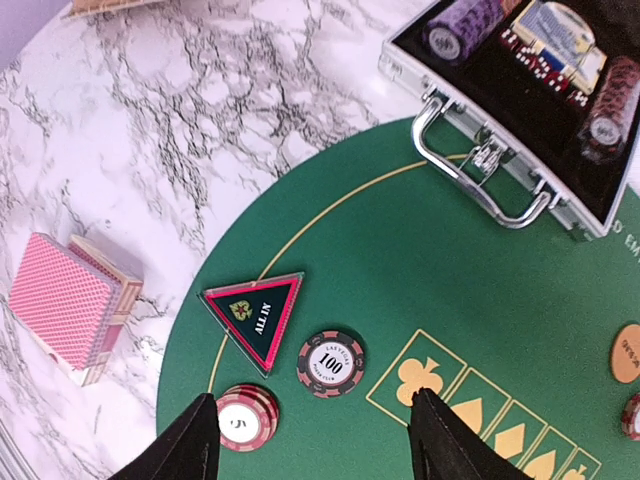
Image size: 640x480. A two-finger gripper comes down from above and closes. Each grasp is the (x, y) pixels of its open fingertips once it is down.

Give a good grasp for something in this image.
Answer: [[231, 357], [266, 467]]

